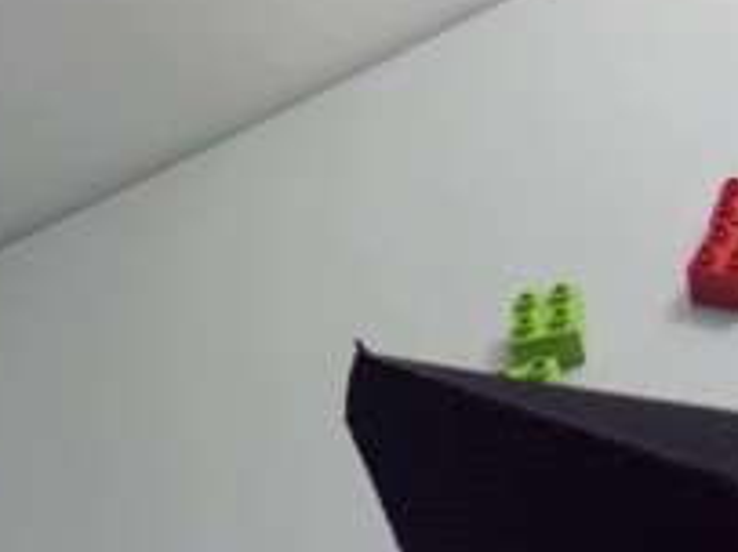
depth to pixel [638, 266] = 388 millimetres
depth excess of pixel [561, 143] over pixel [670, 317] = 162 millimetres
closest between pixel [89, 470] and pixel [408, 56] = pixel [89, 470]
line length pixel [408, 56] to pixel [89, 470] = 498 millimetres
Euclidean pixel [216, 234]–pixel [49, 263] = 189 millimetres
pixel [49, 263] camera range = 692 millimetres
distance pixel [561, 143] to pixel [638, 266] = 148 millimetres
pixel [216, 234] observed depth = 608 millimetres
